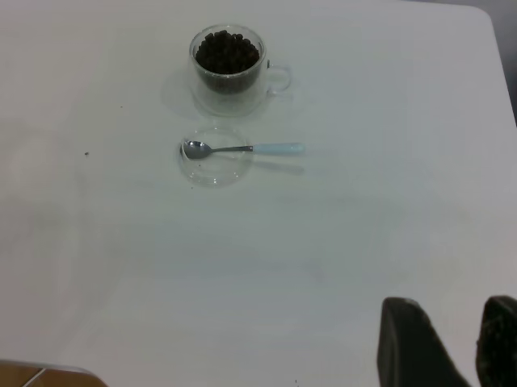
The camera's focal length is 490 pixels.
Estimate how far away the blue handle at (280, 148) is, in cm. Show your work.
Actual size ≈ 6.1 cm
Edge pixels: (253, 150), (304, 148)
Size in pixels = √((304 − 253)² + (150 − 148)²) = 51 px
Depth = focal length × actual size ÷ size in pixels = 490 × 6.1 ÷ 51 = 58.6 cm
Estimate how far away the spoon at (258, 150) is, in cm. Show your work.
Actual size ≈ 14.2 cm
Edge pixels: (180, 149), (301, 152)
Size in pixels = √((301 − 180)² + (152 − 149)²) = 121 px
Depth = focal length × actual size ÷ size in pixels = 490 × 14.2 ÷ 121 = 57.5 cm
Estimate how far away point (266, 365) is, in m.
0.452
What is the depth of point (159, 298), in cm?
48.4
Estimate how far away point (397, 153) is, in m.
0.577
